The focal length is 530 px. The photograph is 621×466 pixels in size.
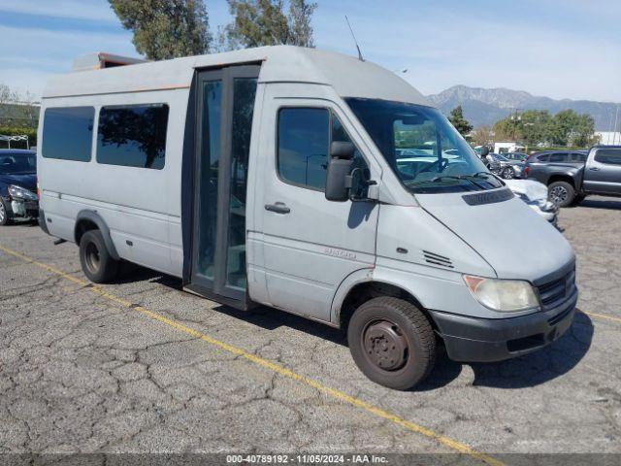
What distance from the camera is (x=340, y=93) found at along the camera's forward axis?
4160 millimetres

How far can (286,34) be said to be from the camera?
25.4 metres

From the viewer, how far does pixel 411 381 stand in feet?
13.0

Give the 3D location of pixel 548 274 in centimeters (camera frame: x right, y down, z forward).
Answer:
(171, 30, 379)

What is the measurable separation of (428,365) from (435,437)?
0.54 meters

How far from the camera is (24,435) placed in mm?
3396

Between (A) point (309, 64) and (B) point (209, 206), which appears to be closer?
(A) point (309, 64)

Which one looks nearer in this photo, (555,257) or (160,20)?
(555,257)

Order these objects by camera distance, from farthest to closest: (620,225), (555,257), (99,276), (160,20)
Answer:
(160,20)
(620,225)
(99,276)
(555,257)

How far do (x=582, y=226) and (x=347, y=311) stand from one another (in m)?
9.55

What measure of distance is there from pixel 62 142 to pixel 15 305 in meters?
2.24

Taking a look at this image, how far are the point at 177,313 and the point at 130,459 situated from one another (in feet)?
8.56

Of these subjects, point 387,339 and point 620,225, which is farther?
point 620,225

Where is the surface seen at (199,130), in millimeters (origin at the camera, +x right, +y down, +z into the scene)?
(-1088, -1003, 5172)

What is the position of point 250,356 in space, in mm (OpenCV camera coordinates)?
(-525, 1089, 4648)

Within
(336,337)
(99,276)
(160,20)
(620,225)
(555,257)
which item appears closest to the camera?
(555,257)

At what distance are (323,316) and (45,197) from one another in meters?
4.88

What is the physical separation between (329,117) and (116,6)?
25058 millimetres

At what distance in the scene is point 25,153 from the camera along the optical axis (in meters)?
12.5

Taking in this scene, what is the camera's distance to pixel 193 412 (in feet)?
12.2

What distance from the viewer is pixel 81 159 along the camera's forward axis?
21.6 ft

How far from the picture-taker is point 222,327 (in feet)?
17.4

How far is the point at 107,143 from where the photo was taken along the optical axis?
6254 mm
